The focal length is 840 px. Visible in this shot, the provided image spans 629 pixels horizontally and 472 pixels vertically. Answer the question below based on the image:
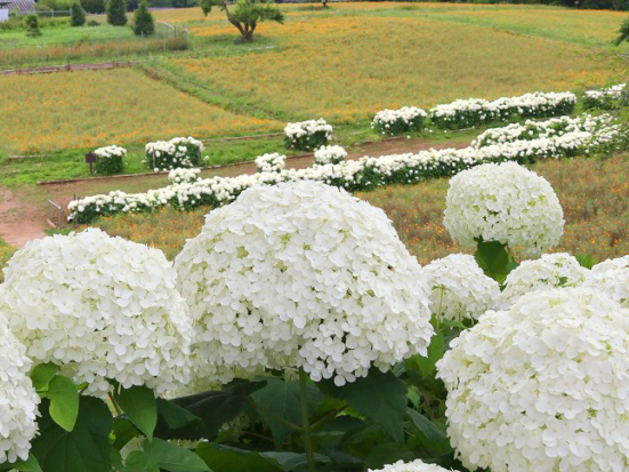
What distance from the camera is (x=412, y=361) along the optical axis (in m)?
2.45

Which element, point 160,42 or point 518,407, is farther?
point 160,42

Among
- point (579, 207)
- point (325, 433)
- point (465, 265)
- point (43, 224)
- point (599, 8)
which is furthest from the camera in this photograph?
point (599, 8)

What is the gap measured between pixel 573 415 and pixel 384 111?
29520 mm

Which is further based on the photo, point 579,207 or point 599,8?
point 599,8

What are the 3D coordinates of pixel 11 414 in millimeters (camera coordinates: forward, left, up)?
(1485, 543, -320)

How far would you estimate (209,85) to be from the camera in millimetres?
42120

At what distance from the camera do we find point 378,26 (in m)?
55.0

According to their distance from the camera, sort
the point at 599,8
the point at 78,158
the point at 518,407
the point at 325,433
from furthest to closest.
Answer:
the point at 599,8, the point at 78,158, the point at 325,433, the point at 518,407

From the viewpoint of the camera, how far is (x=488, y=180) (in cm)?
366

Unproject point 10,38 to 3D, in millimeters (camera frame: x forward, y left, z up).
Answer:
(58510, 21637, 14089)

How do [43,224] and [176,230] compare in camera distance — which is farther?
[43,224]

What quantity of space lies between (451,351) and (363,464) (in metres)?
0.37

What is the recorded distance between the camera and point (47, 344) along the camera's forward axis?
1680 millimetres

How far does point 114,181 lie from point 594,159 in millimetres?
14236

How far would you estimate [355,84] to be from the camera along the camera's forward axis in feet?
135

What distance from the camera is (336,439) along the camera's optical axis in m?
2.17

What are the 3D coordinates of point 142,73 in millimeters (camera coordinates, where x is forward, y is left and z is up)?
(45491, 9441, 8885)

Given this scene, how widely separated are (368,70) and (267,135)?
1433 centimetres

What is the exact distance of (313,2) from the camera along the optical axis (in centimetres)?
7375

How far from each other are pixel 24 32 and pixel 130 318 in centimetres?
6686

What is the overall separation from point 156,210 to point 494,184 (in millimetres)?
18162

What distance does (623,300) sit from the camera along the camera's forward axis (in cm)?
213
